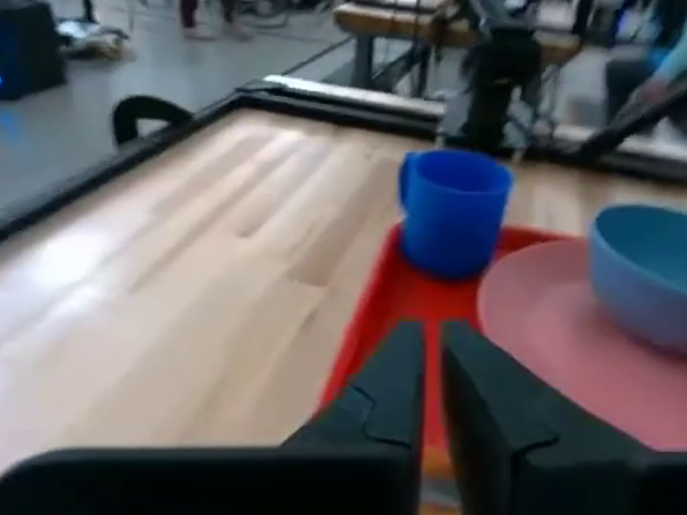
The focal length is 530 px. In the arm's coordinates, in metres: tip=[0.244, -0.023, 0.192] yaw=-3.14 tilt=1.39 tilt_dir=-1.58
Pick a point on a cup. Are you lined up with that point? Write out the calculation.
Cup: at (466, 233)
Spot straight below the gripper: below the picture
Gap right in the picture ≈ 0.065 m
Gap up in the picture ≈ 0.302 m
Picture right, in the arm's axes = (cos(yaw), sin(yaw)) = (cos(-3.14), sin(-3.14)) = (-1.000, -0.002)
Picture up, in the arm's axes = (-sin(yaw), cos(yaw)) = (0.002, -1.000)
Move = gap right * picture right + gap up * picture up = 0.065 * (-1.000, -0.002) + 0.302 * (0.002, -1.000) = (-0.064, -0.302) m
Goal = tip + move = (0.244, -0.023) + (-0.064, -0.302) = (0.180, -0.325) m
Distance to move = sqrt((-0.064)^2 + (-0.302)^2) = 0.309 m
Lined up (within 0.02 m)? 0.309 >= 0.02, so no
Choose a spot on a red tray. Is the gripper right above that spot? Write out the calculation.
Red tray: at (405, 296)
Spot straight below the gripper: below the picture
Gap right in the picture ≈ 0.019 m
Gap up in the picture ≈ 0.278 m
Picture right, in the arm's axes = (cos(yaw), sin(yaw)) = (cos(-3.14), sin(-3.14)) = (-1.000, -0.002)
Picture up, in the arm's axes = (-sin(yaw), cos(yaw)) = (0.002, -1.000)
Move = gap right * picture right + gap up * picture up = 0.019 * (-1.000, -0.002) + 0.278 * (0.002, -1.000) = (-0.018, -0.278) m
Goal = tip + move = (0.244, -0.023) + (-0.018, -0.278) = (0.226, -0.301) m
Distance to move = sqrt((-0.018)^2 + (-0.278)^2) = 0.279 m
Lined up (within 0.02 m)? 0.279 >= 0.02, so no
